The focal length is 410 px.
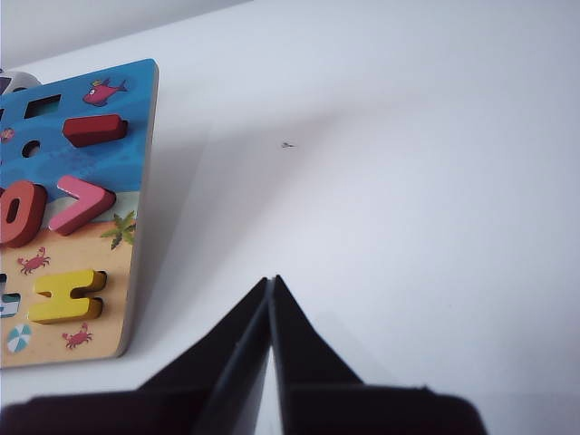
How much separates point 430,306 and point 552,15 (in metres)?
0.25

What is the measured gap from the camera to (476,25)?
12.09 inches

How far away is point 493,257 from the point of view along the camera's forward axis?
17.7 centimetres

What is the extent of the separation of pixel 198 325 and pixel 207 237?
55 millimetres

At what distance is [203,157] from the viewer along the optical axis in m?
0.29

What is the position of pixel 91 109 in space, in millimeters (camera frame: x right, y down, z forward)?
(-125, -66, 254)

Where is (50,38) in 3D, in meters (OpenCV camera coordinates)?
(-0.321, -0.233, 0.541)

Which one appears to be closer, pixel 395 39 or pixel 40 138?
pixel 40 138

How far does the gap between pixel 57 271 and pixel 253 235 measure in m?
0.10

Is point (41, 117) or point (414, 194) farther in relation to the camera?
point (41, 117)

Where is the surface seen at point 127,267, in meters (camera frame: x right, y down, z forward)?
(-0.082, 0.025, 0.203)

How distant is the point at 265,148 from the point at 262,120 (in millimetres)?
34

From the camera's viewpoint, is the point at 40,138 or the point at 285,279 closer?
the point at 285,279

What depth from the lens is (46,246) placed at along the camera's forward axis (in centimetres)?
21.9

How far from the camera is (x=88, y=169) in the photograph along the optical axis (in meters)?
0.23

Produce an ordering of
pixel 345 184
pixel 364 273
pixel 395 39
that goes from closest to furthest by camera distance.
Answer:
pixel 364 273 < pixel 345 184 < pixel 395 39

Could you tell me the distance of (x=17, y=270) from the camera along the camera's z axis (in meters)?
0.22

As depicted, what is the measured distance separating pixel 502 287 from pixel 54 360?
0.662 feet

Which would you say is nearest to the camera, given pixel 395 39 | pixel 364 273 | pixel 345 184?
pixel 364 273

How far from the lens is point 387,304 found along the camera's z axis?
0.18 meters

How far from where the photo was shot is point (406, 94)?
0.27 meters

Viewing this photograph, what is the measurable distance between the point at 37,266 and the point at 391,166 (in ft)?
0.64

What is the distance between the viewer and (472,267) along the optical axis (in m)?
0.18
